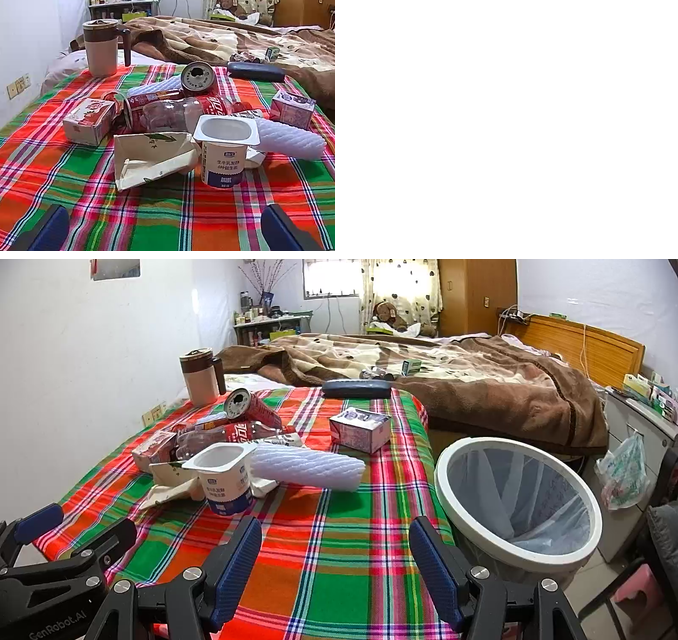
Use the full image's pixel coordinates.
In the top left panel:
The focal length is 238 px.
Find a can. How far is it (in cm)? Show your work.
Position in the image: (199, 78)
Edges: (181, 83), (215, 73)
Span in the image = sqrt((215 - 181)^2 + (83 - 73)^2) = 35 px
True span ≈ 4.9 cm
Distance = focal length * true span / span in the image = 238 * 4.9 / 35 = 33.3 cm
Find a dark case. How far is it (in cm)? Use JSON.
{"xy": [254, 71], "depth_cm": 51.3}
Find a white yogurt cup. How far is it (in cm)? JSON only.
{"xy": [226, 155], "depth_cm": 21.5}
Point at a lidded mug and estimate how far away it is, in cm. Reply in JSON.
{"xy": [103, 47], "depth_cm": 50.6}
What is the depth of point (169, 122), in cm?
26.8
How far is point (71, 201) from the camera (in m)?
0.223
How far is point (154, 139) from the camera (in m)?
0.252
